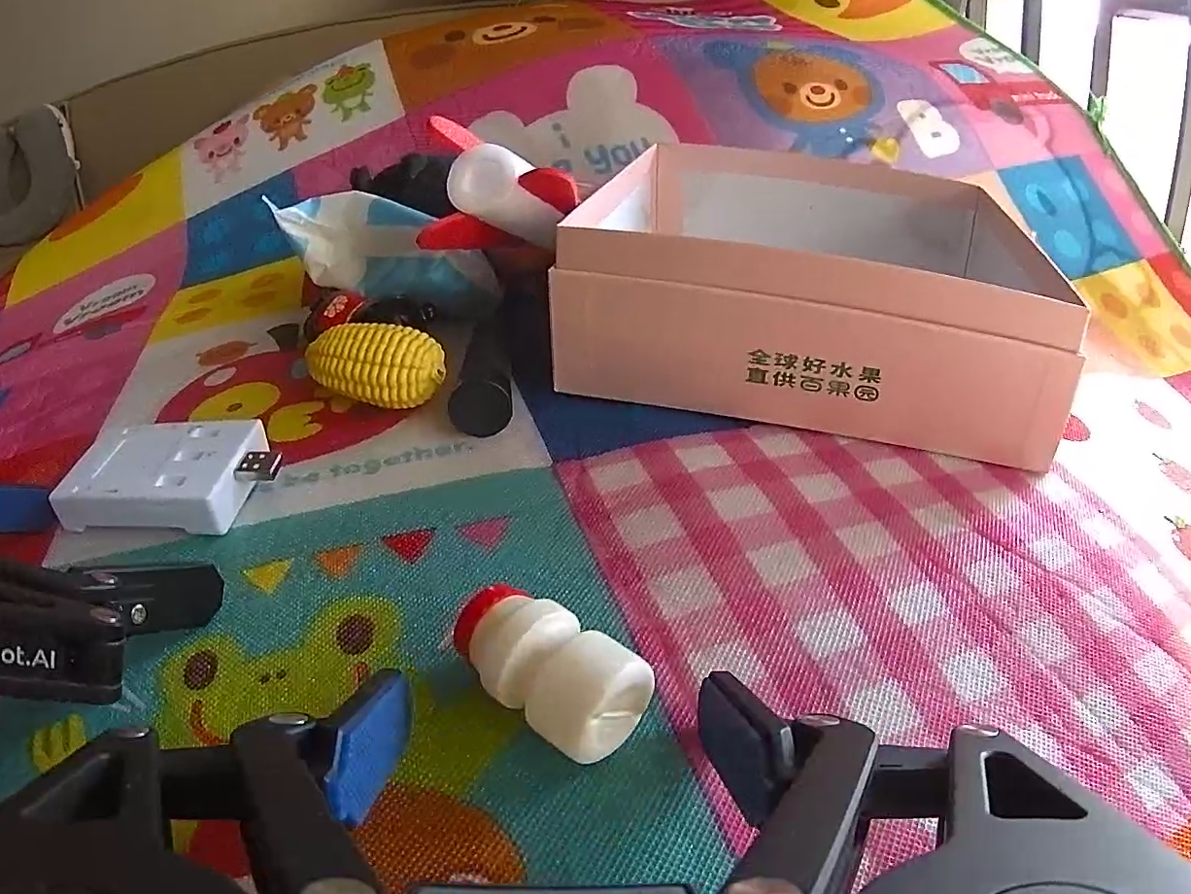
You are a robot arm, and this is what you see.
The small bottle seen at (581, 688) measures 23 millimetres across.
As the crow flies, the pink box seen at (872, 302) to the toy corn seen at (392, 367) is 175 millimetres.
